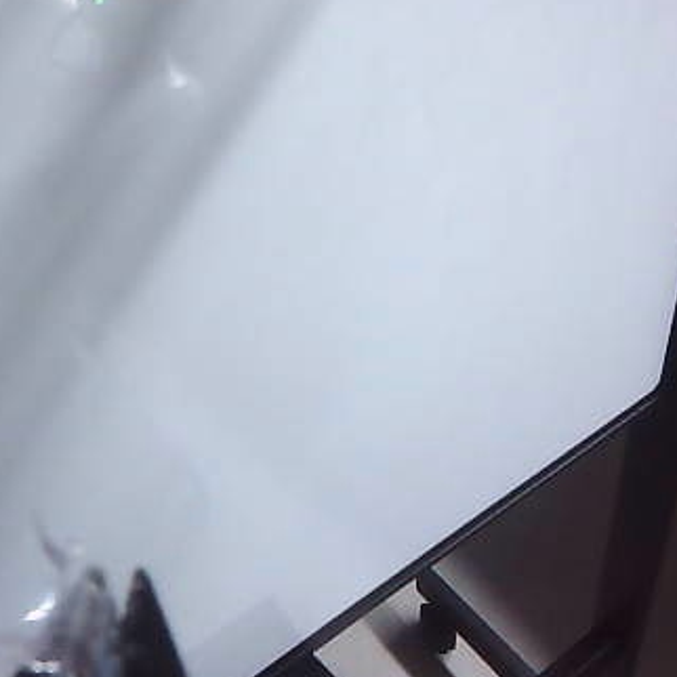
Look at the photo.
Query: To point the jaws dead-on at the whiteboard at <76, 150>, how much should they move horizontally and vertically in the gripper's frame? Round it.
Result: The in-plane displacement from the gripper axis to the whiteboard at <76, 150> amounts to 4 centimetres left and 5 centimetres down.
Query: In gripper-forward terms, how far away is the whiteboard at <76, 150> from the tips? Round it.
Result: Along where the gripper points, the separation between its tips and the whiteboard at <76, 150> is 22 centimetres.
